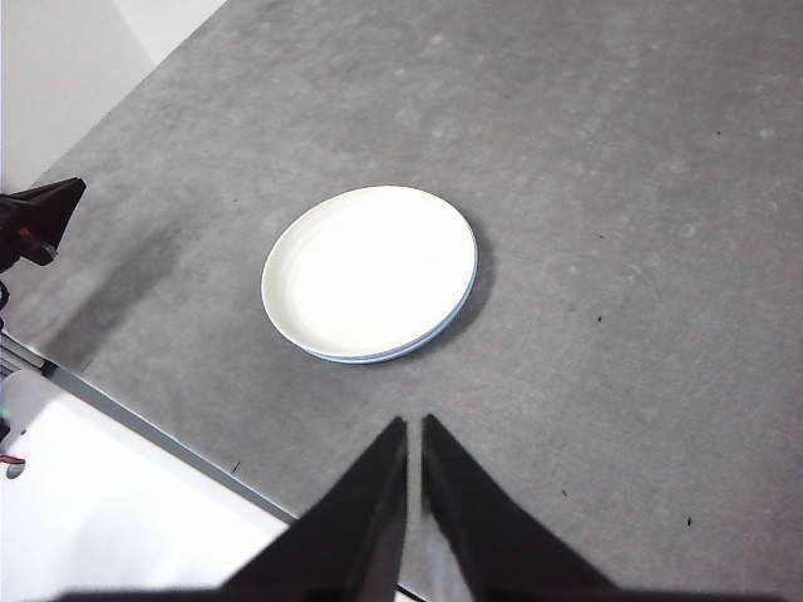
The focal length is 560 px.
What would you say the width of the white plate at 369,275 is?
~20.3 cm.

